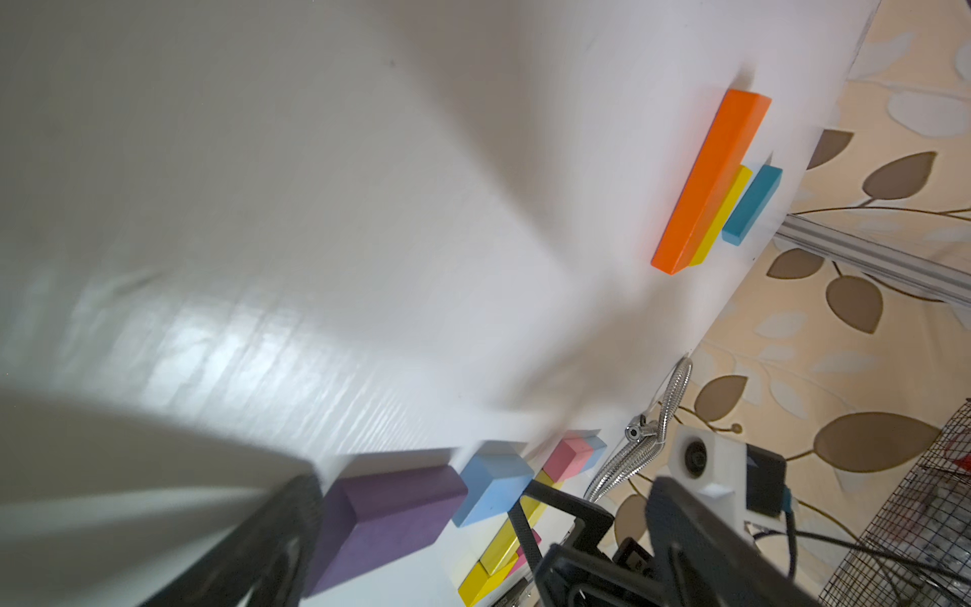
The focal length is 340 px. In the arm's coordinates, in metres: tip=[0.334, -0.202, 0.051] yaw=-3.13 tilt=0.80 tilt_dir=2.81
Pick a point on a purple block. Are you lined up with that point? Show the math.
Purple block: pixel (389, 513)
Where the gripper would land if it went straight down: (414, 412)
Gap right in the picture ≈ -0.021 m
Gap up in the picture ≈ -0.016 m
Picture right, in the arm's axes = (cos(yaw), sin(yaw)) = (cos(-3.13), sin(-3.13)) = (-1.000, -0.012)
Picture up, in the arm's axes = (-sin(yaw), cos(yaw)) = (0.012, -1.000)
Move = gap right × picture right + gap up × picture up = -0.021 × (-1.000, -0.012) + (-0.016) × (0.012, -1.000) = (0.021, 0.016) m
New position = tip + move = (0.334, -0.202) + (0.021, 0.016) = (0.355, -0.186) m
Distance to move = √(0.021² + 0.016²) = 0.026 m
Lined up (within 0.02 m)? 0.026 ≥ 0.02, so no
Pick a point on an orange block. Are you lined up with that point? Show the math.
Orange block: pixel (743, 108)
Where the gripper would land if it went straight down: (414, 412)
Gap right in the picture ≈ 0.185 m
Gap up in the picture ≈ 0.060 m
Picture right, in the arm's axes = (cos(yaw), sin(yaw)) = (cos(-3.13), sin(-3.13)) = (-1.000, -0.012)
Picture up, in the arm's axes = (-sin(yaw), cos(yaw)) = (0.012, -1.000)
Move = gap right × picture right + gap up × picture up = 0.185 × (-1.000, -0.012) + 0.060 × (0.012, -1.000) = (-0.184, -0.062) m
New position = tip + move = (0.334, -0.202) + (-0.184, -0.062) = (0.150, -0.264) m
Distance to move = √((-0.184)² + (-0.062)²) = 0.194 m
Lined up (within 0.02 m)? 0.194 ≥ 0.02, so no
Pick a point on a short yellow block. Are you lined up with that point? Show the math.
Short yellow block: pixel (503, 547)
Where the gripper would land if it went straight down: (414, 412)
Gap right in the picture ≈ 0.043 m
Gap up in the picture ≈ -0.216 m
Picture right, in the arm's axes = (cos(yaw), sin(yaw)) = (cos(-3.13), sin(-3.13)) = (-1.000, -0.012)
Picture up, in the arm's axes = (-sin(yaw), cos(yaw)) = (0.012, -1.000)
Move = gap right × picture right + gap up × picture up = 0.043 × (-1.000, -0.012) + (-0.216) × (0.012, -1.000) = (-0.046, 0.215) m
New position = tip + move = (0.334, -0.202) + (-0.046, 0.215) = (0.288, 0.013) m
Distance to move = √((-0.046)² + 0.215²) = 0.220 m
Lined up (within 0.02 m)? 0.220 ≥ 0.02, so no
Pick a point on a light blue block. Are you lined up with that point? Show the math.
Light blue block: pixel (763, 186)
Where the gripper would land if it went straight down: (414, 412)
Gap right in the picture ≈ 0.336 m
Gap up in the picture ≈ -0.018 m, ignoring height (the point only appears above the landing spot because of the viewpoint)
Picture right, in the arm's axes = (cos(yaw), sin(yaw)) = (cos(-3.13), sin(-3.13)) = (-1.000, -0.012)
Picture up, in the arm's axes = (-sin(yaw), cos(yaw)) = (0.012, -1.000)
Move = gap right × picture right + gap up × picture up = 0.336 × (-1.000, -0.012) + (-0.018) × (0.012, -1.000) = (-0.336, 0.014) m
New position = tip + move = (0.334, -0.202) + (-0.336, 0.014) = (-0.002, -0.188) m
Distance to move = √((-0.336)² + 0.014²) = 0.336 m
Lined up (within 0.02 m)? 0.336 ≥ 0.02, so no
